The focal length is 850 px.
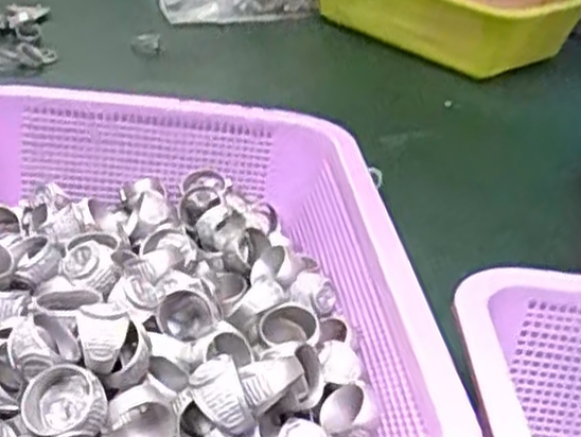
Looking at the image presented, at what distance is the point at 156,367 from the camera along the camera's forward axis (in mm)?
331

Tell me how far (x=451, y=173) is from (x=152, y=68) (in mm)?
297

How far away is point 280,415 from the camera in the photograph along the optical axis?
0.327m

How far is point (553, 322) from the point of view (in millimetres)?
392

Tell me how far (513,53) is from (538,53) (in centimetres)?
3.8

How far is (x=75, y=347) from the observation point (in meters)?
0.304

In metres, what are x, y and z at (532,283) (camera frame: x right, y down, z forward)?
(0.104, 0.030, 0.386)

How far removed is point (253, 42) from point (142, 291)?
55.7cm

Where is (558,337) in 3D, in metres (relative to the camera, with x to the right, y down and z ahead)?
(0.119, 0.055, 0.394)

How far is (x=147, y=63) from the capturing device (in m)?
0.819

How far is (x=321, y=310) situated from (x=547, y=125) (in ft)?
1.531

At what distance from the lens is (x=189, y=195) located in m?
0.466

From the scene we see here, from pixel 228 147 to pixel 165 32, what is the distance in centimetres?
34.2

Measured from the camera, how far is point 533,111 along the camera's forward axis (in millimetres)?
815

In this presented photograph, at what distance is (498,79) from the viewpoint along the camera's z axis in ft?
2.789

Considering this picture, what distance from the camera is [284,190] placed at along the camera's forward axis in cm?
50.4

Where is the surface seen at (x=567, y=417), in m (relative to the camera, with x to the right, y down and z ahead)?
(0.129, 0.094, 0.407)
